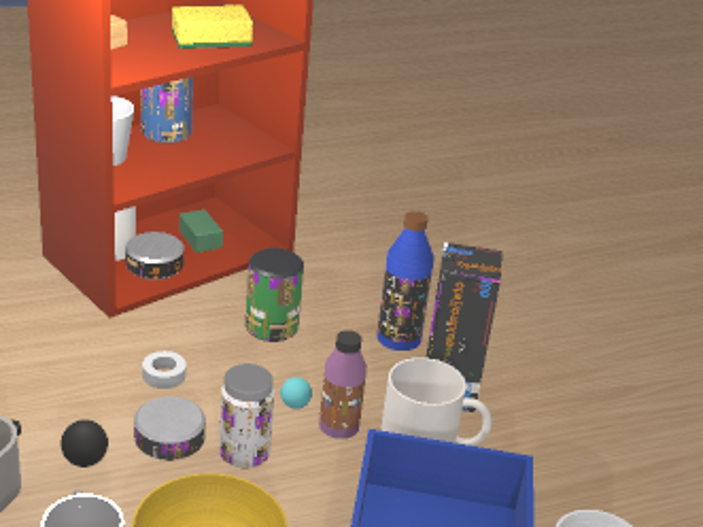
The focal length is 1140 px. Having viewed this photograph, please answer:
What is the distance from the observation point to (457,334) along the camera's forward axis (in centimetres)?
141.1

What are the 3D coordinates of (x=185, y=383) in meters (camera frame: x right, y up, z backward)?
(-0.214, -0.155, -1.460)

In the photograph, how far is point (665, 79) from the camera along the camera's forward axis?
2.50m

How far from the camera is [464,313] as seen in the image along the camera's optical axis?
1.40 m

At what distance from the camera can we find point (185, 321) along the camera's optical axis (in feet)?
5.17

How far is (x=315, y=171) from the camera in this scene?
2.00 meters

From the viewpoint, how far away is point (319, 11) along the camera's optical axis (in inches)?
106.21

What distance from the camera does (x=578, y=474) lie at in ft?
4.55

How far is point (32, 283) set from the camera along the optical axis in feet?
5.32

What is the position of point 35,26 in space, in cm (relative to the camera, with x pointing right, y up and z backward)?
(-41.7, 31.2, -148.4)

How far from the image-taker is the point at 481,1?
9.361ft

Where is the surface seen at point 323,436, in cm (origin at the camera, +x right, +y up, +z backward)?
(-3.4, -21.2, -139.9)
